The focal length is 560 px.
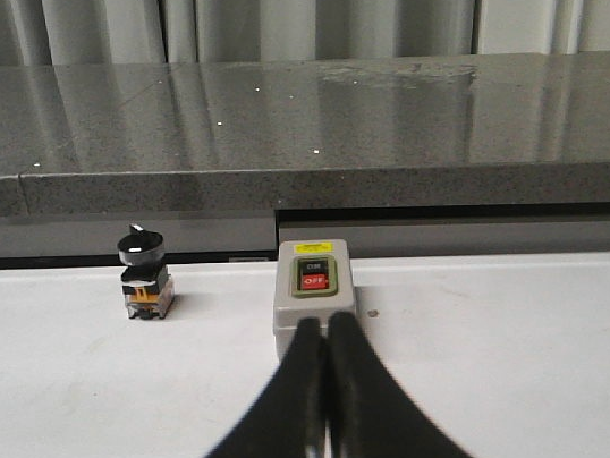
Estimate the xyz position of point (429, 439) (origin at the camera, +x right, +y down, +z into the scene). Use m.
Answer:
(0.016, 0.026, 0.071)

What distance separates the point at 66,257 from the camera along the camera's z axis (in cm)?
55.0

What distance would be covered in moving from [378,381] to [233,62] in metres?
1.00

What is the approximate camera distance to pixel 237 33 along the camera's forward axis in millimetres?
1054

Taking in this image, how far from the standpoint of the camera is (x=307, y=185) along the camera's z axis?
49.8 centimetres

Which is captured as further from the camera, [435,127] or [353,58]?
[353,58]

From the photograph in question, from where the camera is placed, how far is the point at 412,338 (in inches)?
16.74

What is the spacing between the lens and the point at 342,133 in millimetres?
598

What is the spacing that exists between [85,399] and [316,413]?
0.35 meters

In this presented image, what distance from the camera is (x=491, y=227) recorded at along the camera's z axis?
526 mm

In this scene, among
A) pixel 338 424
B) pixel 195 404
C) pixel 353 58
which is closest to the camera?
pixel 338 424

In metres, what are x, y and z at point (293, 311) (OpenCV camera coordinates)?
(-0.008, 0.056, 0.382)

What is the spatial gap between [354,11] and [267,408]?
1.07 meters

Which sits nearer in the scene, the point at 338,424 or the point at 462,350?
the point at 338,424

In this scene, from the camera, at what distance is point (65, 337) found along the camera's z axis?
44.4 cm

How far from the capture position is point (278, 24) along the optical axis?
3.454 ft

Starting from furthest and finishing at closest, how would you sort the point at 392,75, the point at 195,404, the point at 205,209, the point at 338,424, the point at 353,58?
the point at 353,58 > the point at 392,75 > the point at 205,209 > the point at 195,404 > the point at 338,424

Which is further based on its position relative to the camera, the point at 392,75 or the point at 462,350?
the point at 392,75

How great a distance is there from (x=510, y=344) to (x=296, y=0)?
80.4 cm

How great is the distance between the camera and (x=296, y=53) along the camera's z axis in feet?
3.49

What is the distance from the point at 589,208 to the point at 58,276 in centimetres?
49.7

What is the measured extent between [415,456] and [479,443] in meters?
0.30

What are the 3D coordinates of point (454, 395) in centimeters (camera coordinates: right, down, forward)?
(9.8, 10.9, 37.1)
